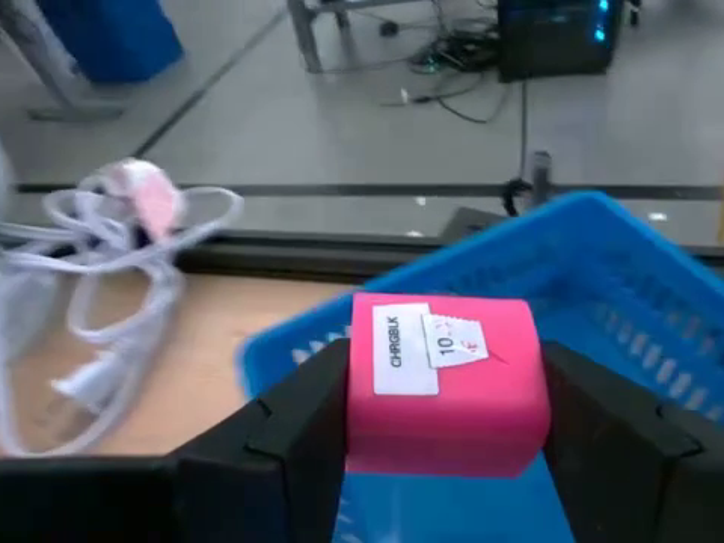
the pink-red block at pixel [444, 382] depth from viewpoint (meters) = 0.09
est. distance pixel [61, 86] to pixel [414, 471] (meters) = 3.37
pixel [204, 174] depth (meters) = 2.08
